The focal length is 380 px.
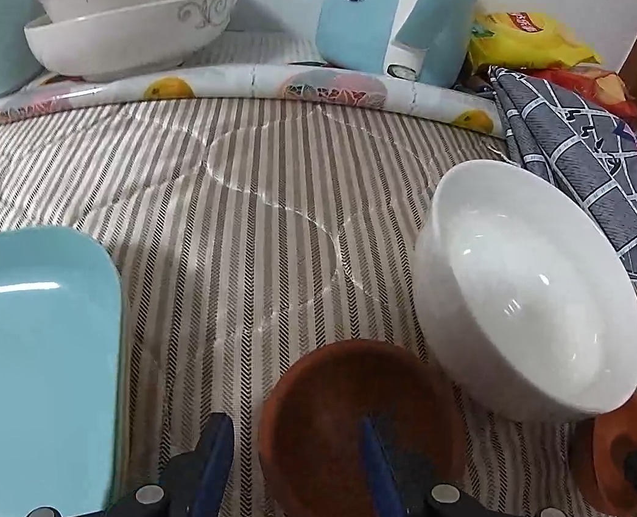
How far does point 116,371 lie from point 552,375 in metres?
0.180

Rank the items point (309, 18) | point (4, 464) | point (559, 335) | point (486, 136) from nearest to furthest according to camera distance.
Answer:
1. point (4, 464)
2. point (559, 335)
3. point (486, 136)
4. point (309, 18)

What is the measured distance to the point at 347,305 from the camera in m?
0.171

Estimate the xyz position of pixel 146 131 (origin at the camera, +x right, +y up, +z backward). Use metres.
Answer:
(-0.116, 0.093, -0.231)

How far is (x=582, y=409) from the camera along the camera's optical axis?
94mm

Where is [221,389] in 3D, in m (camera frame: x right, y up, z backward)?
(-0.038, -0.051, -0.137)

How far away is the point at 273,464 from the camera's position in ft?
0.323

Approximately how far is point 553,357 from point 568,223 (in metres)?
0.070

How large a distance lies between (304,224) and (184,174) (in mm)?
79

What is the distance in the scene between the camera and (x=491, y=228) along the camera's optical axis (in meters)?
0.174

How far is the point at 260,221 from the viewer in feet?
0.634

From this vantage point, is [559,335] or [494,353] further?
[559,335]

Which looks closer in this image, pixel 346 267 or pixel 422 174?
pixel 346 267

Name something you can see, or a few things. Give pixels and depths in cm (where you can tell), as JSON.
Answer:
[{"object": "brown dish", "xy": [352, 429]}, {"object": "white bowl", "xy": [534, 295], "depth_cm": 17.4}]

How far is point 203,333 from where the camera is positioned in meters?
0.150

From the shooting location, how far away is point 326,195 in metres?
0.215

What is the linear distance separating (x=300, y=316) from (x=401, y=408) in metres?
0.061

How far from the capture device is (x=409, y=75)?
0.283 metres
